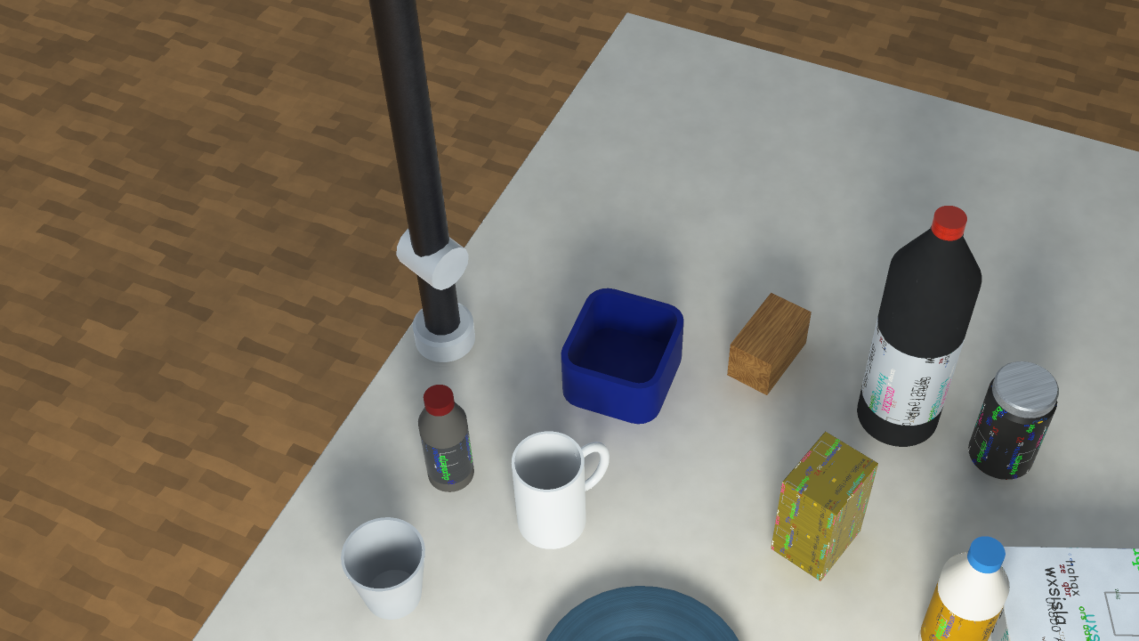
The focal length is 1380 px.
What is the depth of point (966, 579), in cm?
121.7
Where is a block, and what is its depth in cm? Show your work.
Location: (768, 344)
Endpoints: (740, 381), (796, 305)
Size in the image = sqrt((796 - 740)^2 + (381 - 305)^2) = 94 px
Actual size: about 10.5 cm
Distance = focal length * actual size / size in the image = 1380 * 10.5 / 94 = 154.1 cm
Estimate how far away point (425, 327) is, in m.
1.561
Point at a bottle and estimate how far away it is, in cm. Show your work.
Location: (445, 441)
Endpoints: (420, 442), (468, 434)
Size in the image = sqrt((468 - 420)^2 + (442 - 434)^2) = 49 px
Actual size: about 4.9 cm
Distance = focal length * actual size / size in the image = 1380 * 4.9 / 49 = 138.0 cm
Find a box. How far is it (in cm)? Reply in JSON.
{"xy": [823, 505], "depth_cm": 129.3}
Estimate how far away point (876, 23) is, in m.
3.004
